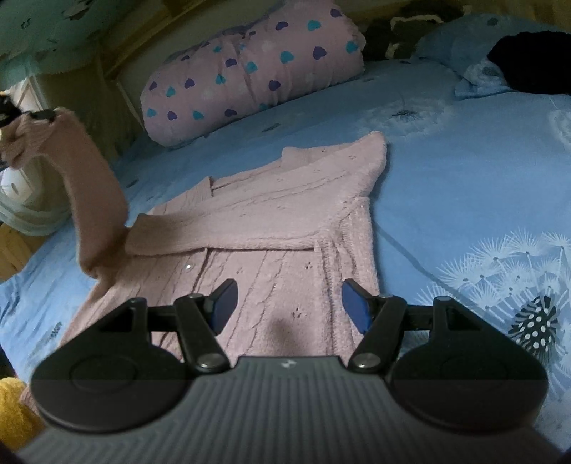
<question>i need the depth for the surface at x=150, y=57
In m, please.</question>
<answer>about 1.261m</answer>
<question>please estimate depth for the surface at x=143, y=105
In m, please.</question>
<answer>about 0.879m</answer>
<question>Is the surface at x=242, y=99 further back in the scene than the surface at x=126, y=158? Write 1 for yes and 0 for no.</question>
<answer>0</answer>
<question>How much distance lies between the surface at x=143, y=105 and the surface at x=419, y=26, point to point? In m, please.</question>
<answer>about 1.169m</answer>
<question>closer to camera: the surface at x=419, y=26 or the surface at x=504, y=145?</question>
<answer>the surface at x=504, y=145</answer>
<question>What's the depth of the surface at x=174, y=84 in this frame? In m, please.</question>
<answer>about 0.830m</answer>
<question>What is the true 3D distance from the surface at x=126, y=158 to the surface at x=174, y=84? In m, please.</question>
<answer>about 0.788m</answer>
